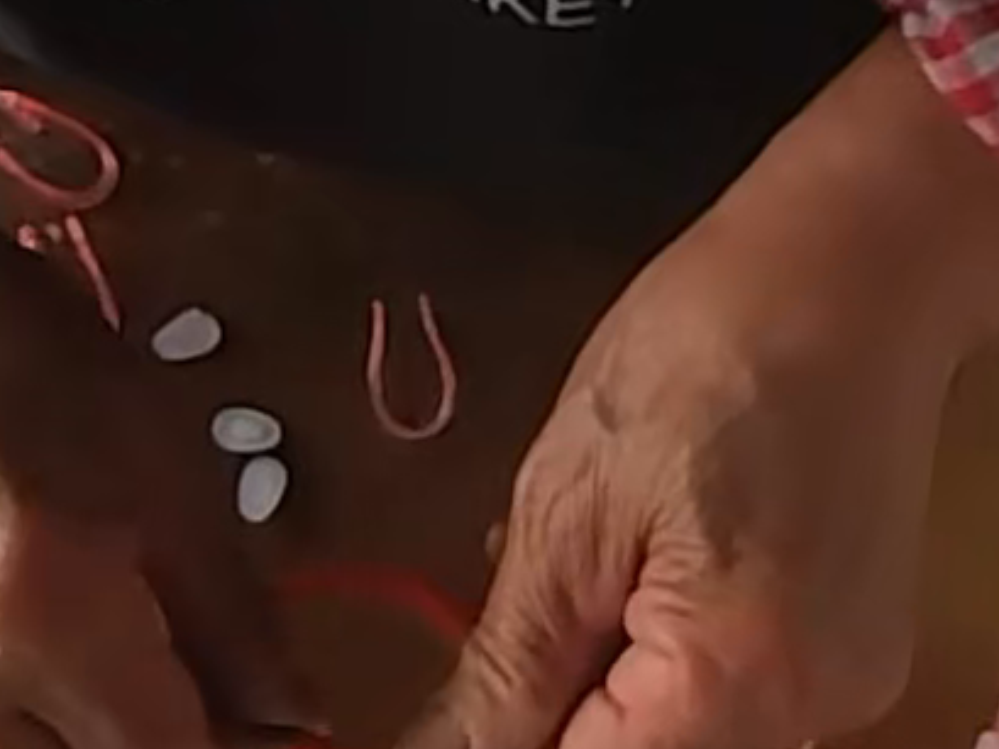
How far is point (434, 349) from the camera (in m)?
0.410
